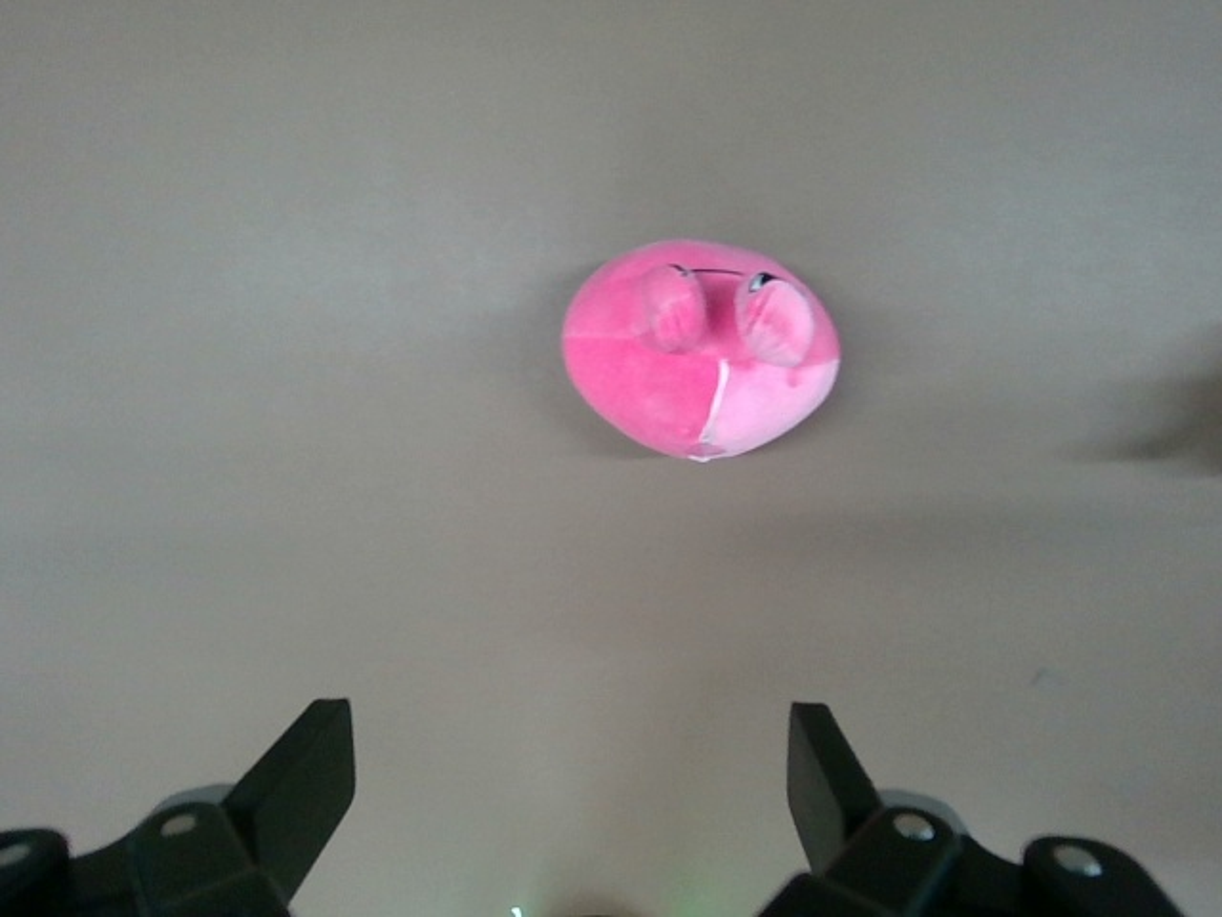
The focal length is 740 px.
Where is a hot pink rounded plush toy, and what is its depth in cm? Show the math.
Pixel: (701, 348)
Edge pixels: (625, 254), (772, 438)
Apparent size = sqrt((772 - 625)**2 + (438 - 254)**2) = 236 px
Physical size ~ 15.8 cm
Depth = focal length * physical size / apparent size = 740 * 15.8 / 236 = 49.5 cm
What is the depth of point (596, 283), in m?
0.50
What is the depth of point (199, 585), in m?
0.64
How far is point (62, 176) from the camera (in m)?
0.59
